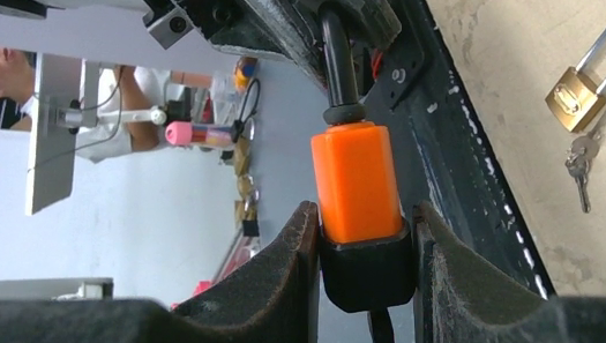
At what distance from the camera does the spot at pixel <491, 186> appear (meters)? The estimated depth of the spot at pixel <491, 186> from the camera is 0.34 m.
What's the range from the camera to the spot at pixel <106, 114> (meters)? Seen from the camera, the spot at pixel <106, 114> lies at a depth of 1.28 m.
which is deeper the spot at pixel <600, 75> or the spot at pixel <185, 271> Between the spot at pixel <600, 75> and the spot at pixel <185, 271>, the more distant from the lens is the spot at pixel <185, 271>.
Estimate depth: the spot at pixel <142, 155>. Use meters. Measured from the camera, the spot at pixel <142, 155> is 3.10 m away.
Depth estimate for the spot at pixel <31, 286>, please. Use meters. The z-distance from the camera to the spot at pixel <31, 286> is 2.55 m.
